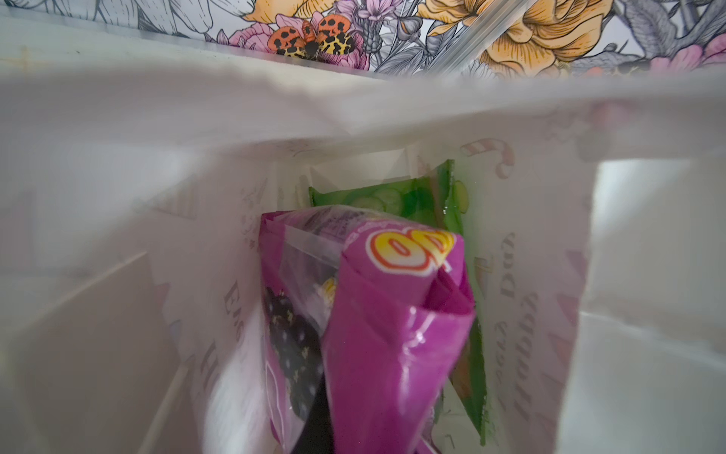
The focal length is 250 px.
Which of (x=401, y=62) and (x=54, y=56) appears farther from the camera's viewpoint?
(x=401, y=62)

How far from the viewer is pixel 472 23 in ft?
1.645

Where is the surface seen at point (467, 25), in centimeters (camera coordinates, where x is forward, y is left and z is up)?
(50.5, -22.7, 35.8)

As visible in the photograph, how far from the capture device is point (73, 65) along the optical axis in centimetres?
27.3

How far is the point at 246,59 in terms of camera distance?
1.246ft

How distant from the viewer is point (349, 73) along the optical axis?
50.2 cm

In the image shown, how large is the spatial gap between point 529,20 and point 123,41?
2.040 ft

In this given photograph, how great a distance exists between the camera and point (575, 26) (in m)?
0.405

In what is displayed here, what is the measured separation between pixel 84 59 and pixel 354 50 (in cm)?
38.1

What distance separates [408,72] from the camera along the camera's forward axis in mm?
582

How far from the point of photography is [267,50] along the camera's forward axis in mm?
421

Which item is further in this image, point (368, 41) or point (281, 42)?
point (368, 41)

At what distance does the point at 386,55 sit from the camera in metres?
0.514

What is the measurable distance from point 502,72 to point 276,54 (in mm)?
429

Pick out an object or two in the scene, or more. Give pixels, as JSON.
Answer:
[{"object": "green packet", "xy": [392, 201]}, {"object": "magenta packet", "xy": [392, 334]}]

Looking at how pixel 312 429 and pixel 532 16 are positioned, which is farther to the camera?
pixel 532 16

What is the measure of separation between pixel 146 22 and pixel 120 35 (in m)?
0.037

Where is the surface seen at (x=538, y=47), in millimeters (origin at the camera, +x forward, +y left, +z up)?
(449, -326, 281)
